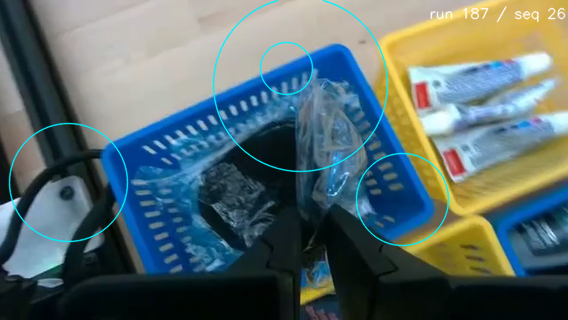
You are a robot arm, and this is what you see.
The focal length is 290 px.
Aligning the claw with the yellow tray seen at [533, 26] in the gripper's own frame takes 18 cm right and 8 cm up.
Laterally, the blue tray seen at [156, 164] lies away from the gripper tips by 9 cm left.
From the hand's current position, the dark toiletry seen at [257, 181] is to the left.
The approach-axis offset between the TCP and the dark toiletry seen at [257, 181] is 6 cm.
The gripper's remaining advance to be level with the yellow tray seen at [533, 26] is 14 cm.
